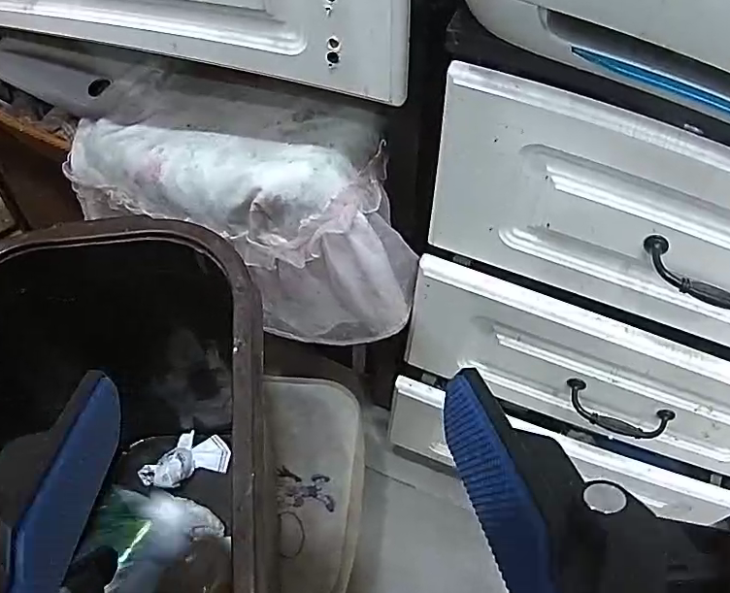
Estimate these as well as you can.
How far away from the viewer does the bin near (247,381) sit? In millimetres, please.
293

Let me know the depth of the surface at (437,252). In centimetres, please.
49.0

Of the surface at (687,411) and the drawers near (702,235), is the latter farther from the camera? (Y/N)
N.

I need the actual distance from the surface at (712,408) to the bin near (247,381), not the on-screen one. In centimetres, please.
41.5

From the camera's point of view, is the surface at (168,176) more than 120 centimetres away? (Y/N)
N.

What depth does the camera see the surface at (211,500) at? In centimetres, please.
54.0

